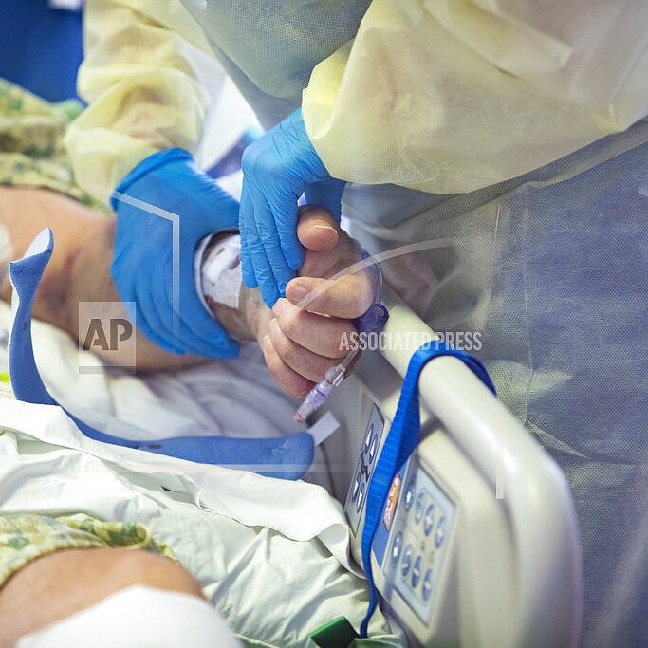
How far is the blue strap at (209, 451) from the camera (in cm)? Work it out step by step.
Endpoints: (11, 262), (293, 480)
Physical span ≈ 29.8 cm
Apparent span = √((293 - 11)² + (480 - 262)²) = 356 px
Focal length ≈ 2590 px
Distance from the camera = focal length × physical span / apparent span = 2590 × 29.8 / 356 = 216.8 cm
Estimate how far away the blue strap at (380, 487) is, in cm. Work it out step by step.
Endpoints: (494, 385), (359, 637)
Physical span ≈ 22.0 cm
Apparent span = √((494 - 359)² + (637 - 385)²) = 286 px
Distance from the camera = focal length × physical span / apparent span = 2590 × 22.0 / 286 = 199.2 cm
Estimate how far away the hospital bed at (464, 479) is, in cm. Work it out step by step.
Endpoints: (381, 334), (574, 647)
Physical span ≈ 27.6 cm
Apparent span = √((574 - 381)² + (647 - 334)²) = 368 px
Distance from the camera = focal length × physical span / apparent span = 2590 × 27.6 / 368 = 194.2 cm
